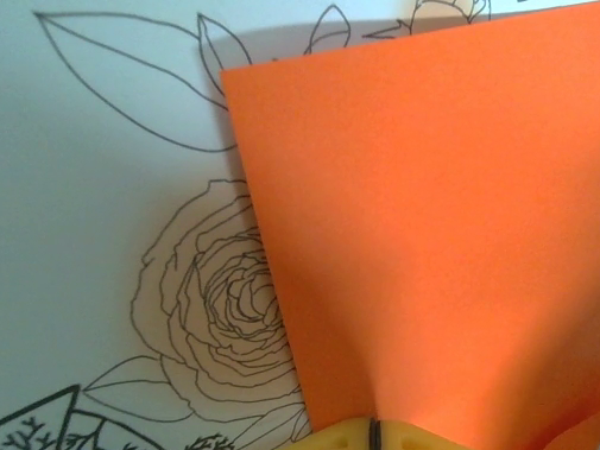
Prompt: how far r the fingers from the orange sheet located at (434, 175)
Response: 54 mm

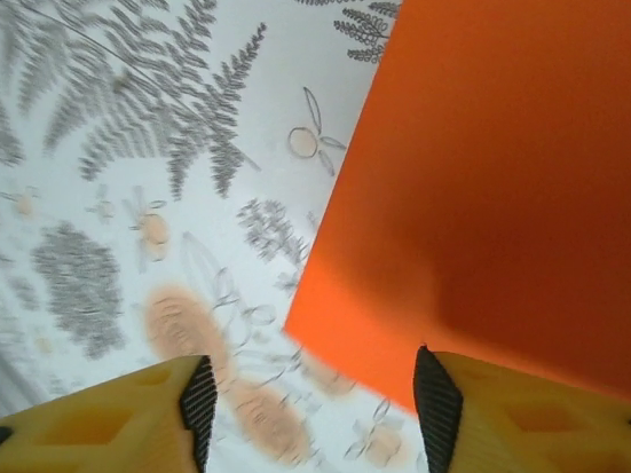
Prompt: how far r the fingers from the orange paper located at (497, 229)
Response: 49 mm

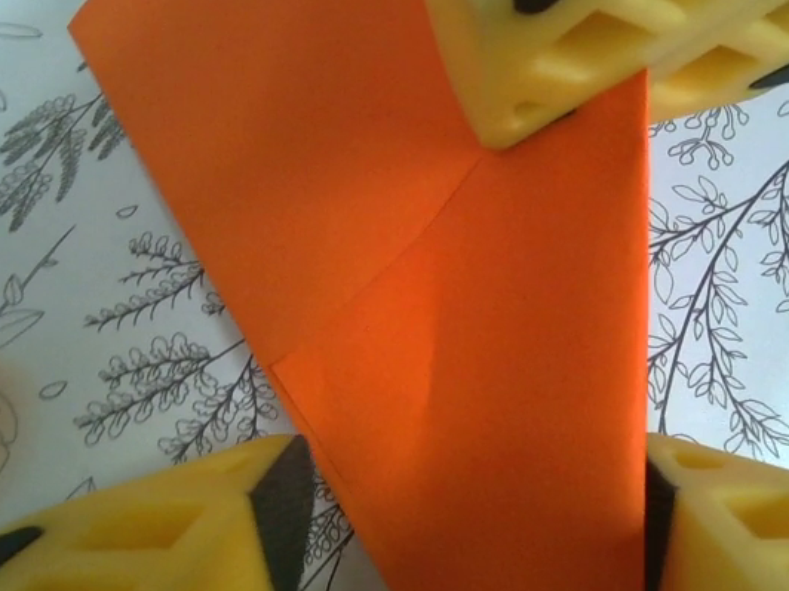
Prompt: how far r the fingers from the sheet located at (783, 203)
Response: 99 mm

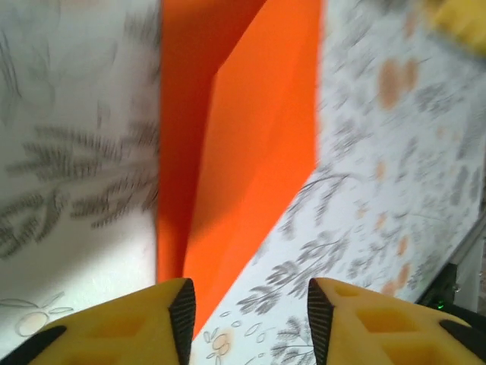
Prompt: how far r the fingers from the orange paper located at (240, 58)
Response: 99 mm

